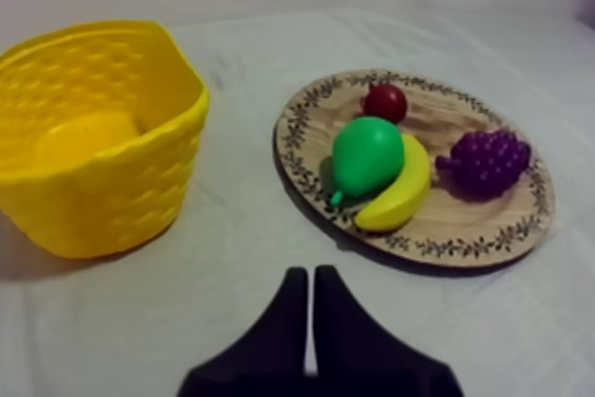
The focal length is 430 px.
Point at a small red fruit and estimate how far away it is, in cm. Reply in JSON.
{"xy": [386, 102], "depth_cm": 45.4}
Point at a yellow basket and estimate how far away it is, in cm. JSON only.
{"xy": [89, 205], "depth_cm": 26.1}
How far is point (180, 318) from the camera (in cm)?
29.3
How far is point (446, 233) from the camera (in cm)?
37.1
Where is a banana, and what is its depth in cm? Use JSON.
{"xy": [396, 204], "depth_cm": 34.7}
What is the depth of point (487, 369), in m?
0.285
